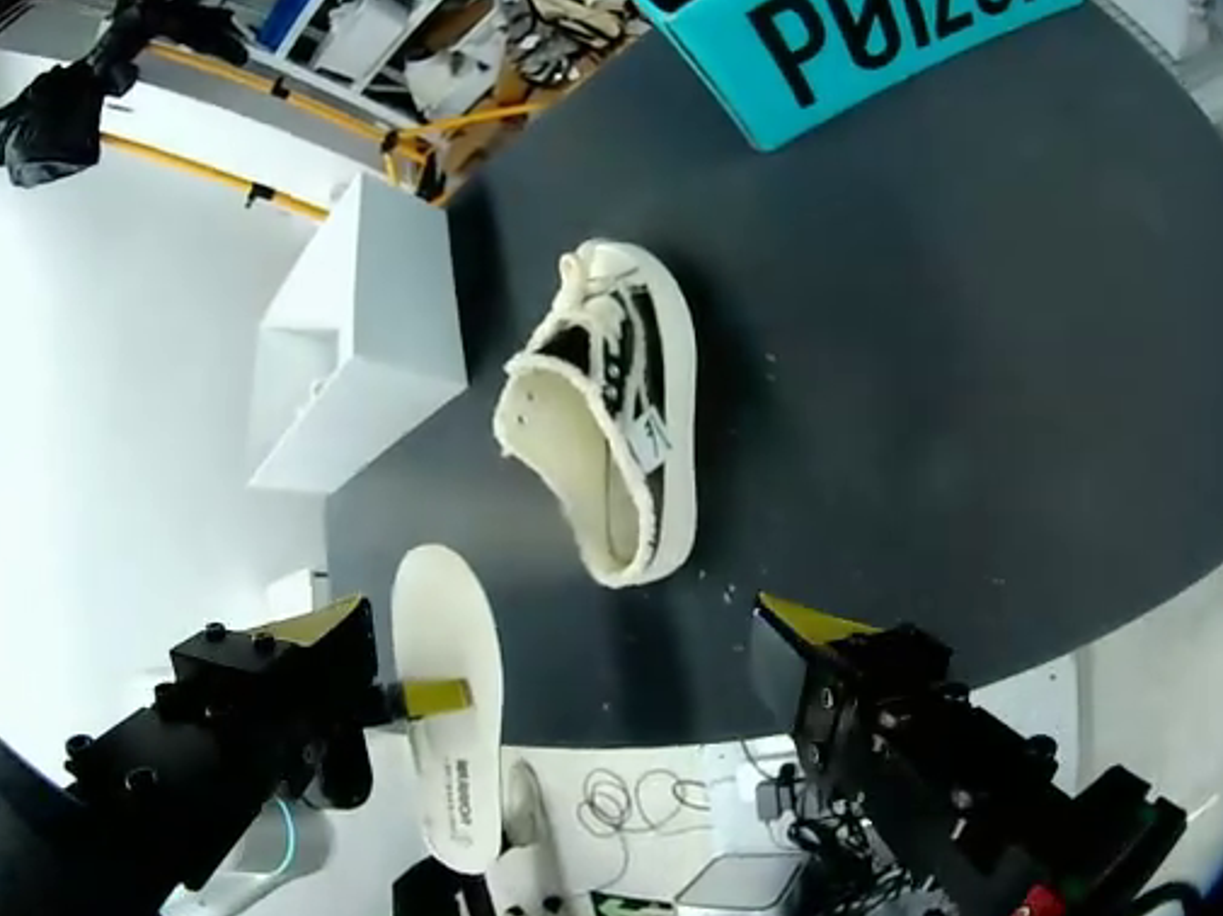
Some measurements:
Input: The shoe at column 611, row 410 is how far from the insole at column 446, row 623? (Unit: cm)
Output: 17.6 centimetres.
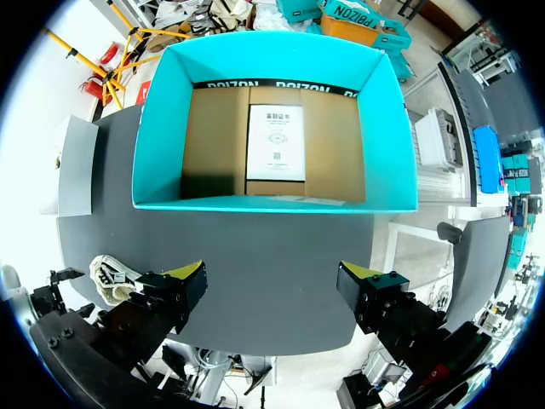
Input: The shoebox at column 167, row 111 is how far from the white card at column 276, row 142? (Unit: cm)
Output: 22.2 centimetres.
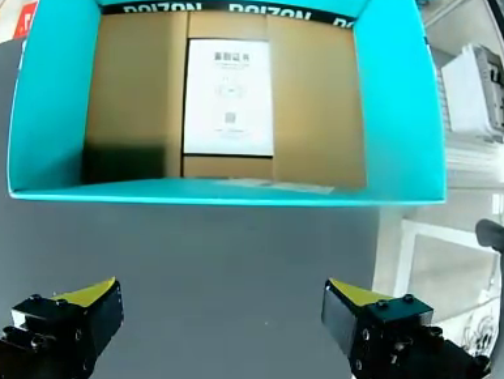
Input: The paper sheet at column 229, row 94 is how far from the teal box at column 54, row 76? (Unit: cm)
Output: 22.0 centimetres.
